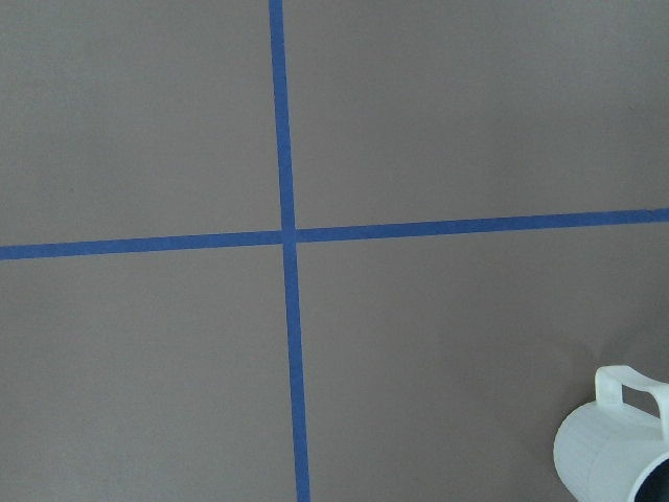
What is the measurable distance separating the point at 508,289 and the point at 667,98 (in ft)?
0.600

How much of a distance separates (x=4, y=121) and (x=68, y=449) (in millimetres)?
246

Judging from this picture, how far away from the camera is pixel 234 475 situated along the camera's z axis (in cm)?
35.6

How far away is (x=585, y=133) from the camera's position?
1.168 ft

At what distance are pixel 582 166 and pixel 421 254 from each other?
0.441 feet

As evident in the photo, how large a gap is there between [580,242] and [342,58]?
0.221m

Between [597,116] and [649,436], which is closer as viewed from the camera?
[649,436]

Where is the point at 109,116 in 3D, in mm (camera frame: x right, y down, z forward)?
(-166, -101, 357)

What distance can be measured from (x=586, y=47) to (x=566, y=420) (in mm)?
274

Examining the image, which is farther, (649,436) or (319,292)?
(319,292)

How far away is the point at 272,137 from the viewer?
357mm

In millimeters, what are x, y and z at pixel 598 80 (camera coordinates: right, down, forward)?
(194, -128, 356)

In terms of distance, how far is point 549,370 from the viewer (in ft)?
1.166

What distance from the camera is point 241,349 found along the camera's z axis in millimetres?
356

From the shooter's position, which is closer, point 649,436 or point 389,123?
point 649,436

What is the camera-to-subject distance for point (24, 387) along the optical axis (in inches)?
14.05

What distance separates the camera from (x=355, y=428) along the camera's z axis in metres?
0.356

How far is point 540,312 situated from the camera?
356mm

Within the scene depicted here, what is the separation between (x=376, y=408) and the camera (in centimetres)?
35.6

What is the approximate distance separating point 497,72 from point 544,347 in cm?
20.4

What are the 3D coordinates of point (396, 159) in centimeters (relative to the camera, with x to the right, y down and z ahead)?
(4.5, -6.9, 35.6)
